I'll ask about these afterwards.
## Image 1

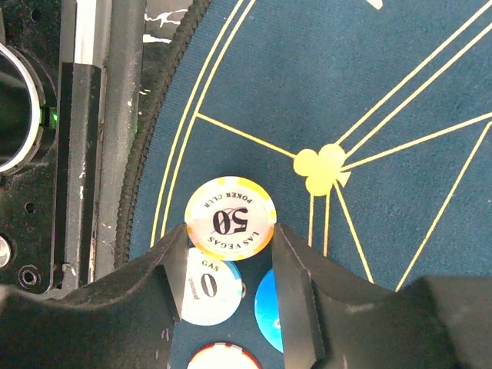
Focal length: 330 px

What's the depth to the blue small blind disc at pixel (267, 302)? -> approx. 6.2 inches
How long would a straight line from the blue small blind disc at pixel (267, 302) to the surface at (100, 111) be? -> approx. 5.3 inches
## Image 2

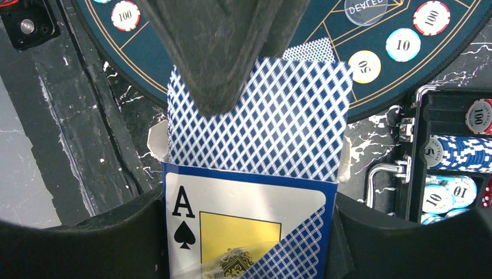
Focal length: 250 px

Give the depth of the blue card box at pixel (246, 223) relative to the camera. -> approx. 3.6 inches
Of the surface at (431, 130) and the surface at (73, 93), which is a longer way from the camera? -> the surface at (73, 93)
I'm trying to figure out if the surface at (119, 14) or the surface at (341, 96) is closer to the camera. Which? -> the surface at (341, 96)
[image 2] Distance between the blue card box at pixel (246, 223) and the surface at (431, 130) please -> approx. 12.1 inches
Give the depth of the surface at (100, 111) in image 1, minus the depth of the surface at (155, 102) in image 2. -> -6.2 inches
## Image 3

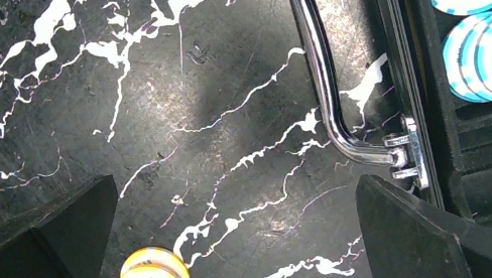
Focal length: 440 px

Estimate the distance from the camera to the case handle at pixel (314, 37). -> approx. 8.0 inches
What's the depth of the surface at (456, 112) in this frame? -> approx. 8.0 inches
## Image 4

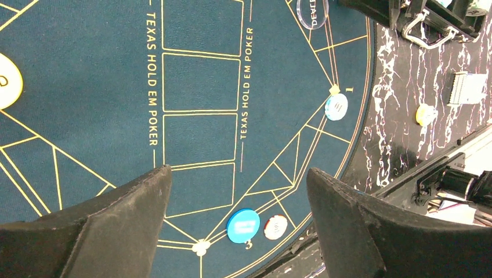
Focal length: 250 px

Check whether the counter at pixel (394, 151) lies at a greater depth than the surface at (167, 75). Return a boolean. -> true
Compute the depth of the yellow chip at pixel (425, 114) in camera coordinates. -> approx. 20.2 inches
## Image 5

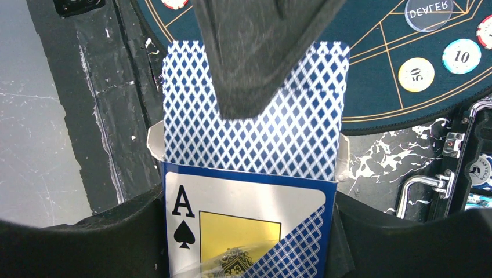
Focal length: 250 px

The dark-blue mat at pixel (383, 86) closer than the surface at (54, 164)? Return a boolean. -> true
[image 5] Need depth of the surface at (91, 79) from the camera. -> approx. 14.0 inches
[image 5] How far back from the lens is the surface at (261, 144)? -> approx. 3.2 inches
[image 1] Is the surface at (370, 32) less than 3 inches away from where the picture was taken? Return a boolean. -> false
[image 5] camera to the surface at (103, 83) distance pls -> approx. 14.0 inches
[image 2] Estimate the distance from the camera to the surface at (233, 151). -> approx. 3.4 inches
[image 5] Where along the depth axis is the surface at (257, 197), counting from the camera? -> approx. 3.3 inches
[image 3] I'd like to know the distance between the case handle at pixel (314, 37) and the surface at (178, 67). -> approx. 2.8 inches
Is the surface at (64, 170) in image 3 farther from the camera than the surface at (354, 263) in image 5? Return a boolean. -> true
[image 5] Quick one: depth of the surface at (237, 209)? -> approx. 3.4 inches
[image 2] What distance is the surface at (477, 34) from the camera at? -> approx. 11.8 inches
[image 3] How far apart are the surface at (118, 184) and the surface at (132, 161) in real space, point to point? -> approx. 0.6 inches
